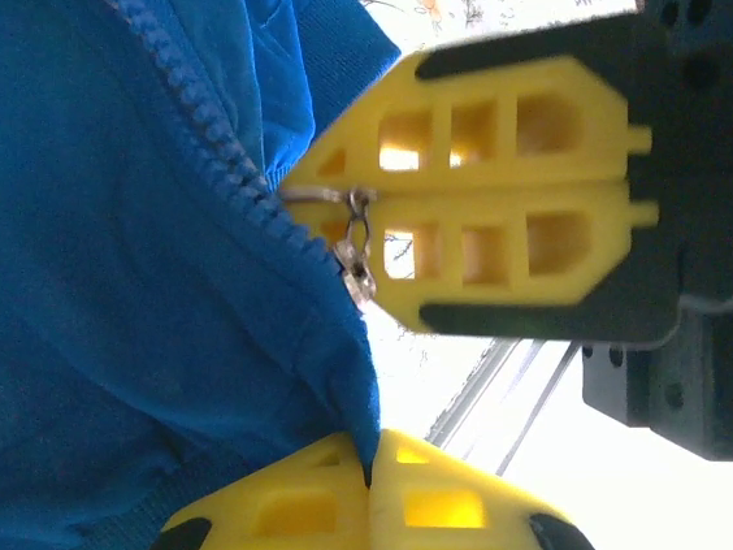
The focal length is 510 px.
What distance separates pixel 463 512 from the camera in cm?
7.3

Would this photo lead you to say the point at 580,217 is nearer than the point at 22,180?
Yes

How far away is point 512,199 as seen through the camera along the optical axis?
83 mm

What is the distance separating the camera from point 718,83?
0.078 metres

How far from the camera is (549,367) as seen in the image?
33.5cm

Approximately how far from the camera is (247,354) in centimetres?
10.2

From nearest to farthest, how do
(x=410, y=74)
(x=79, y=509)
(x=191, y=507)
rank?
(x=191, y=507) → (x=410, y=74) → (x=79, y=509)

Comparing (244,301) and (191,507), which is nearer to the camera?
(191,507)

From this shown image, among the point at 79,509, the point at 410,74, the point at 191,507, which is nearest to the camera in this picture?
the point at 191,507

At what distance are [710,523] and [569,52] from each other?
1.858ft

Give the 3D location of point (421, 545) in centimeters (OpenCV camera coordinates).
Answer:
(0.6, 3.2, 5.9)

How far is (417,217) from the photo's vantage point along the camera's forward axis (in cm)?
8.8

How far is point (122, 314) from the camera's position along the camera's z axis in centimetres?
11.1

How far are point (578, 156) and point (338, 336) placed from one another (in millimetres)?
48

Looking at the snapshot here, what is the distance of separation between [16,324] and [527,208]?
0.109m

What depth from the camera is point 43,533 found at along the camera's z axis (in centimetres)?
10.8

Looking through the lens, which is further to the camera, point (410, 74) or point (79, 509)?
point (79, 509)

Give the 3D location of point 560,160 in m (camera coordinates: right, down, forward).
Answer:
(0.031, -0.018, 0.081)

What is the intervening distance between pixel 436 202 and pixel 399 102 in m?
0.019

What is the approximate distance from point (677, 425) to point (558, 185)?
59mm

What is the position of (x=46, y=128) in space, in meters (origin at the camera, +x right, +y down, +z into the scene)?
(-0.069, -0.032, 0.108)

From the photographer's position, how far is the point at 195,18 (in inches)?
4.57

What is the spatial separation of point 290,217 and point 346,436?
39 mm
